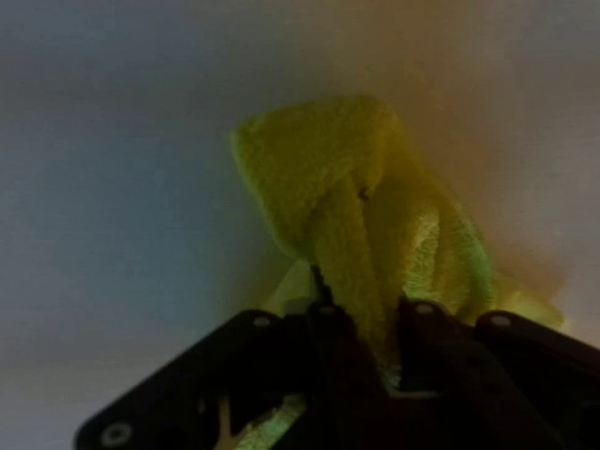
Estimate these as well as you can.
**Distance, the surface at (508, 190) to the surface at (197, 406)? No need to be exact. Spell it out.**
twenty-four centimetres

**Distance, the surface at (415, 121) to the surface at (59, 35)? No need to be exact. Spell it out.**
sixteen centimetres

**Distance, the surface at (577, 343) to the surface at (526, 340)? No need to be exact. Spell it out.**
one centimetre

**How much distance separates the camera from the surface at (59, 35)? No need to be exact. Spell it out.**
fourteen centimetres

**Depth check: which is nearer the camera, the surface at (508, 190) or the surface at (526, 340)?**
the surface at (526, 340)

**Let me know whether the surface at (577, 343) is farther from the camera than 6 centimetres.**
yes

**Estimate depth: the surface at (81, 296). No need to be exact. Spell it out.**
eighteen centimetres

